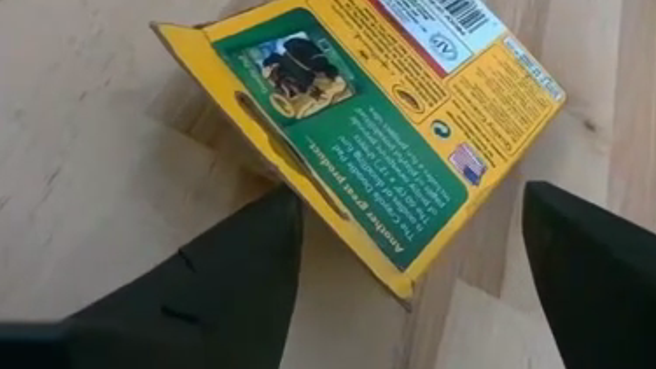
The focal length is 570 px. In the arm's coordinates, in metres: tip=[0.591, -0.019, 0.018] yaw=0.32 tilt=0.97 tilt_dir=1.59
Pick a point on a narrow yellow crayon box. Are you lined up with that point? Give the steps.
Narrow yellow crayon box: at (382, 88)
Spot straight below the gripper: (374, 234)
Error right in the image ≈ 0.002 m
Error up in the image ≈ 0.039 m
Image right, in the arm's axes = (cos(yaw), sin(yaw)) = (cos(0.32), sin(0.32)) = (0.949, 0.315)
Image up, in the arm's axes = (-sin(yaw), cos(yaw)) = (-0.315, 0.949)
Move = error right · image right + error up · image up = 0.002 · (0.949, 0.315) + 0.039 · (-0.315, 0.949) = (-0.010, 0.038) m
Goal = tip + move = (0.591, -0.019) + (-0.010, 0.038) = (0.581, 0.019) m
Distance to move = √((-0.010)² + 0.038²) = 0.039 m
Lined up (within 0.02 m)? 0.039 ≥ 0.02, so no
